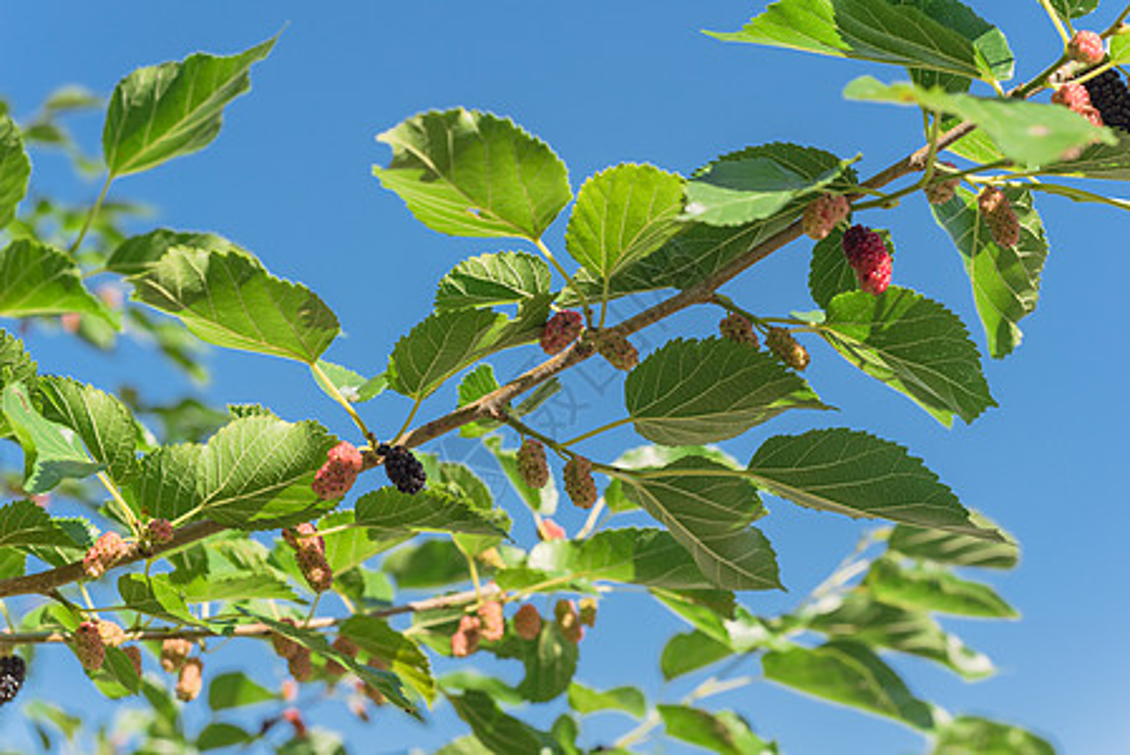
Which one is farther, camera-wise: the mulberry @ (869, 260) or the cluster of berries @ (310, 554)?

The cluster of berries.

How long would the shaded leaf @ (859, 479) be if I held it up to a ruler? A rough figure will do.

Approx. 3in.

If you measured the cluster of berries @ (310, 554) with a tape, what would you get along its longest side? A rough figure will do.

Approx. 1in.

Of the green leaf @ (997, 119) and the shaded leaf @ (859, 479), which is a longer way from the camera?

The shaded leaf.

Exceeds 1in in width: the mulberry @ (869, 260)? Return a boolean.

False

